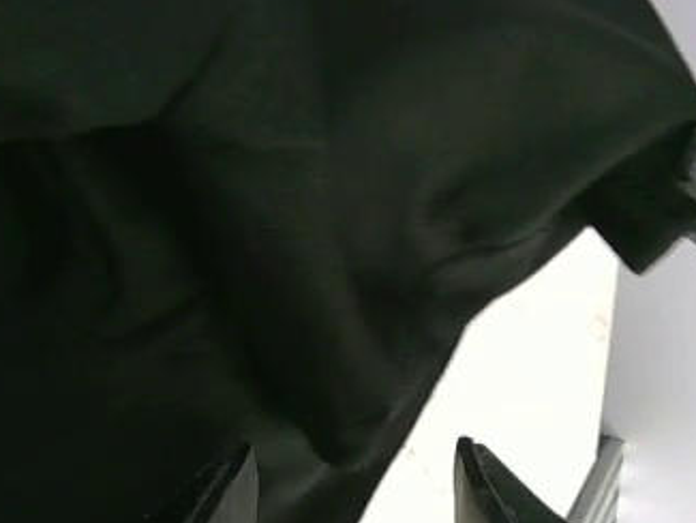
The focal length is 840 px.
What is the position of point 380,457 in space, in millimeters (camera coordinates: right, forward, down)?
(8, 199, 47)

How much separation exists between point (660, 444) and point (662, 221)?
405 mm

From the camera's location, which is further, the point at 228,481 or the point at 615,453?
the point at 615,453

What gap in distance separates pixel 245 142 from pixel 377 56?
51 millimetres

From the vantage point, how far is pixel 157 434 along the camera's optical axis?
0.417ft

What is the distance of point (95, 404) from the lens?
0.115 meters

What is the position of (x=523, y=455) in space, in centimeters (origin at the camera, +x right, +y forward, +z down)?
(7.2, 33.6, 7.9)

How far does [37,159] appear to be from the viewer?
0.101 metres

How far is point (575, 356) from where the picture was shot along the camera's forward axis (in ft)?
1.252

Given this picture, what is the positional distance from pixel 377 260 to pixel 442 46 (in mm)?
43

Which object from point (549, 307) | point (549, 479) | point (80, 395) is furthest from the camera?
point (549, 479)

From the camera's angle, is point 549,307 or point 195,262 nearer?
point 195,262

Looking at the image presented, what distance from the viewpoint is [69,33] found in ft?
0.283

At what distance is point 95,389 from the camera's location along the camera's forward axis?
4.51 inches

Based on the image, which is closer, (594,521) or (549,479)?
(549,479)

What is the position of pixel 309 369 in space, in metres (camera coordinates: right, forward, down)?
(-0.007, 0.145, 0.019)

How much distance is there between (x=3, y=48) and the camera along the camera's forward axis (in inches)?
3.17

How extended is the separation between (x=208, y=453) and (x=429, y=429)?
10.8 cm

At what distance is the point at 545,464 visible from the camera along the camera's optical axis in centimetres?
36.9

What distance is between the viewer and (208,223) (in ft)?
0.391

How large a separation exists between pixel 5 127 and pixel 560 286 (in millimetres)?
278

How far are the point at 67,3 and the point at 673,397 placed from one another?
1.662ft

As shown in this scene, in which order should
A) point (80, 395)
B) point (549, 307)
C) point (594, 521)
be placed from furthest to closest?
point (594, 521) > point (549, 307) > point (80, 395)
